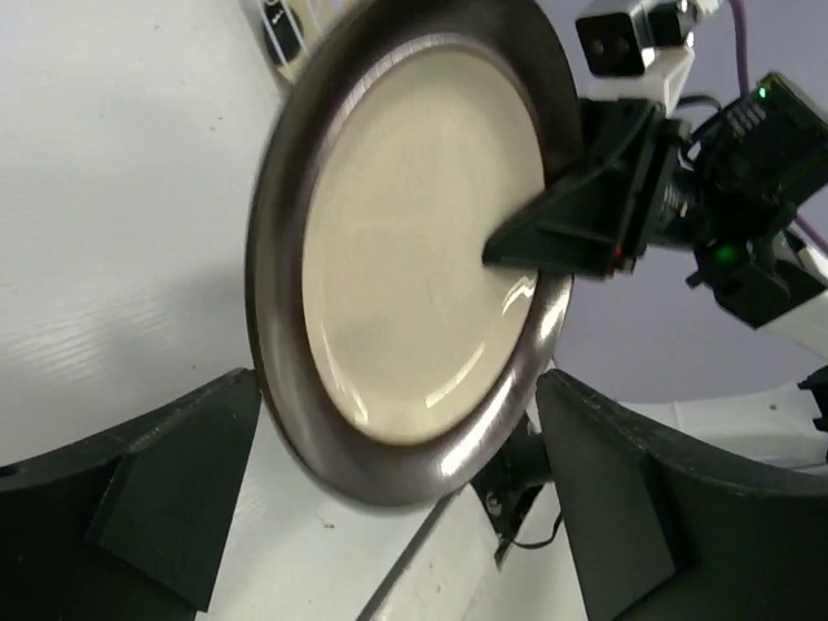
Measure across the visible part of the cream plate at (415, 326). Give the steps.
Physical span ~ 16.3 cm
Edge pixels: (402, 443), (441, 47)
Span in pixels = sqrt((441 - 402)**2 + (443 - 47)**2) = 398 px
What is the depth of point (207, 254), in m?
0.38
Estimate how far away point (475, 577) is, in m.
0.52
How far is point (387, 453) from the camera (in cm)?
21.2
